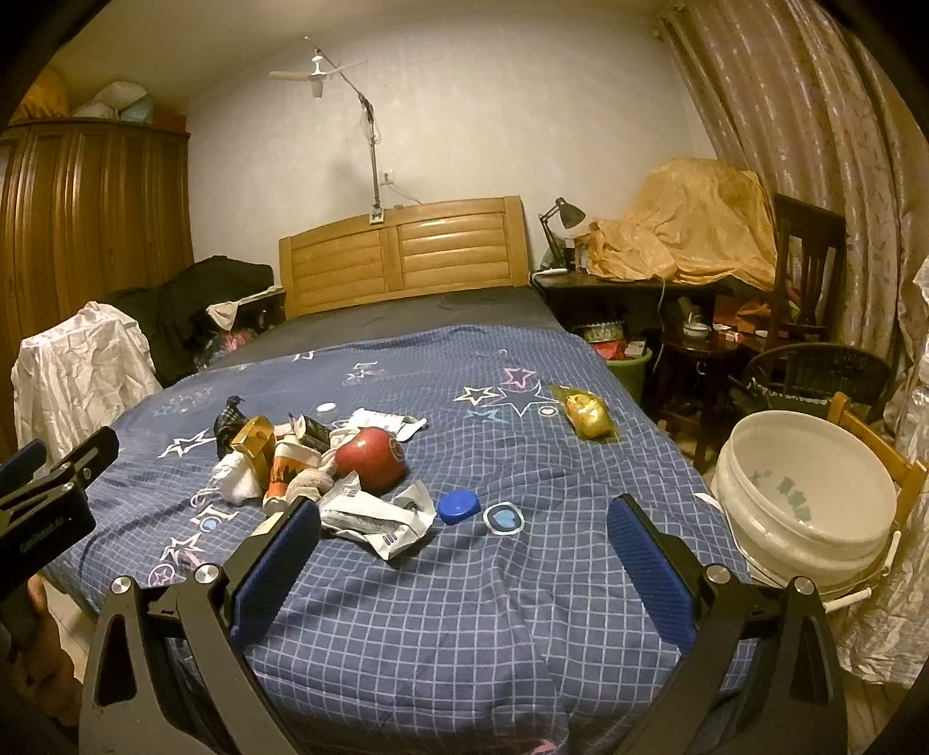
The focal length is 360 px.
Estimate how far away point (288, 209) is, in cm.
185.8
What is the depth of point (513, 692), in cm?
15.9
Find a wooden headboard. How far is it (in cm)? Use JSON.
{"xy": [440, 247], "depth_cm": 188.4}
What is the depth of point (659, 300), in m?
1.25
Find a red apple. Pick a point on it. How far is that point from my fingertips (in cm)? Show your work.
Where the fingertips would meet: pixel (467, 494), depth ≈ 12.9 cm
Red apple: pixel (375, 455), depth ≈ 37.4 cm
Ahead = object depth - fingertip depth = 37.4 - 12.9 = 24.5 cm
Right of the fingertips ≈ -9.7 cm
Down from the fingertips ≈ 2.7 cm
Distance = √(ahead² + right² + down²) = √(24.5² + (-9.7)² + 2.7²) = 26.5 cm
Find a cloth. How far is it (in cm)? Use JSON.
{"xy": [698, 221], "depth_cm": 119.1}
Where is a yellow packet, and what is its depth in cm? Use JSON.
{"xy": [588, 415], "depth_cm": 41.3}
